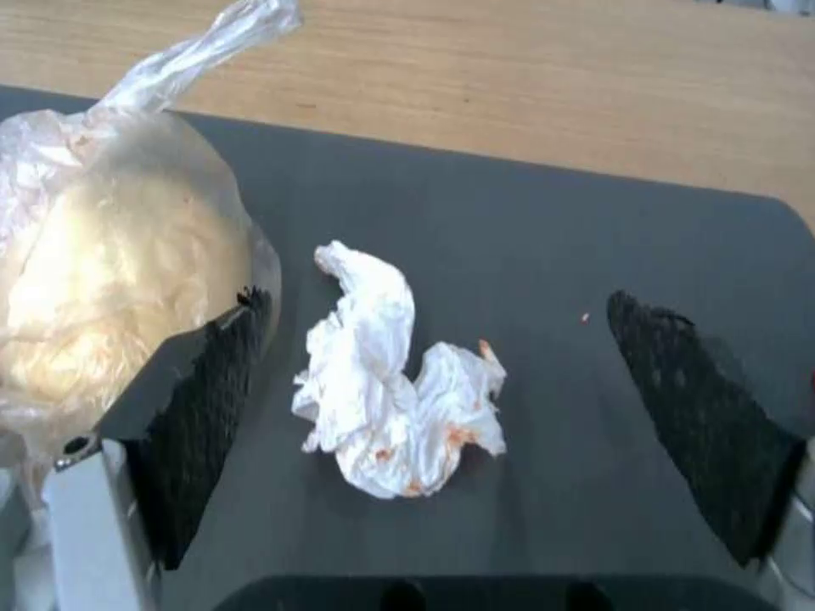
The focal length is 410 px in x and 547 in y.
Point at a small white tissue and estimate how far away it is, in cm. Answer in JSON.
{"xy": [395, 431], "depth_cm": 12.9}
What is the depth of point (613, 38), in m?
0.35
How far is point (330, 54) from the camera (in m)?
0.28
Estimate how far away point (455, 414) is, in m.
0.14
